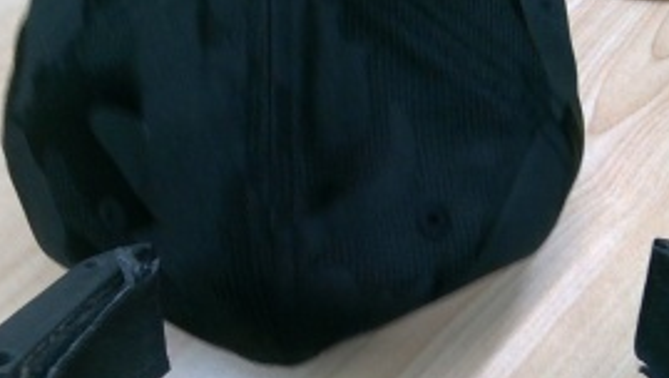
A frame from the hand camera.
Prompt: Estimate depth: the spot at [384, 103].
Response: I'd say 0.143 metres.

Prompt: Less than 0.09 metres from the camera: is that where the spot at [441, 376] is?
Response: No.

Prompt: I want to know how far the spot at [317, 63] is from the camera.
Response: The depth is 0.139 metres.

